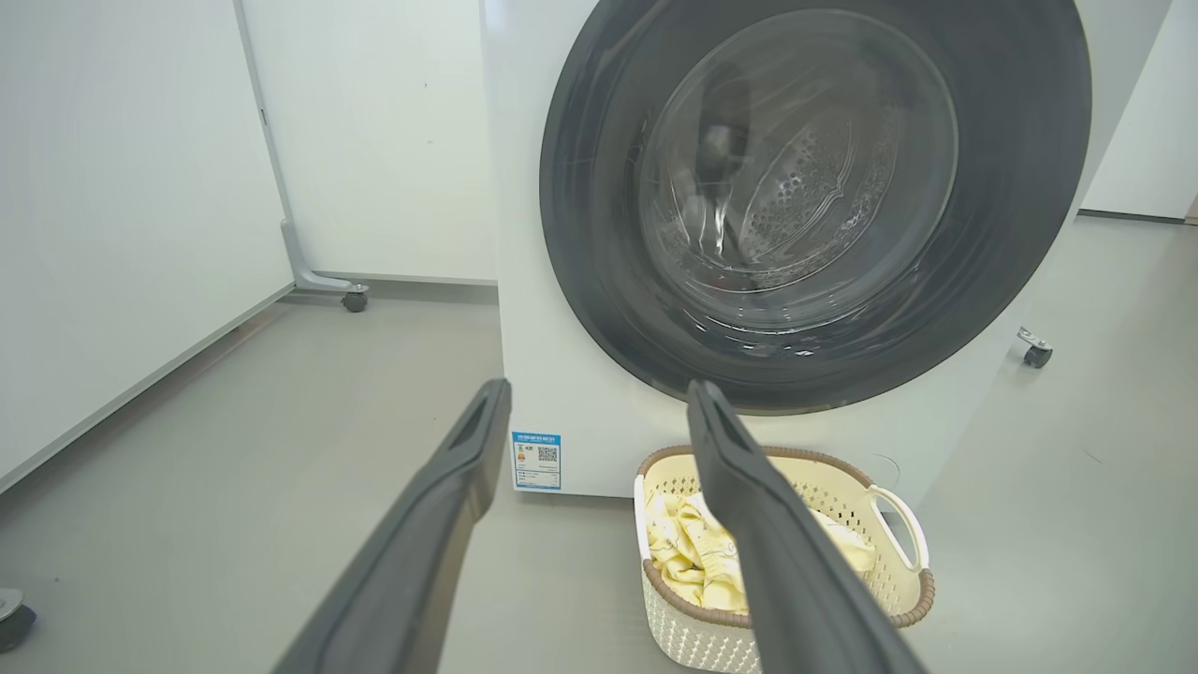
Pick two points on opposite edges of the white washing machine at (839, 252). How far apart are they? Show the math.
Physical size ≈ 52.2 cm
Endpoints: (498, 252), (1046, 252)
Size in pixels = 1046 - 498 = 548 px
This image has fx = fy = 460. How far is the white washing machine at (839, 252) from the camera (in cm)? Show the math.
Depth = focal length · physical size / size in pixels = 460 · 52.2 / 548 = 43.8 cm
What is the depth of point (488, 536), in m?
0.626
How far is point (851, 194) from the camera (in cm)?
47.7
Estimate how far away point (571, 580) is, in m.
0.576
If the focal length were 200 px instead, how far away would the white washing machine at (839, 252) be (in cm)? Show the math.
Depth = focal length · physical size / size in pixels = 200 · 52.2 / 548 = 19.1 cm
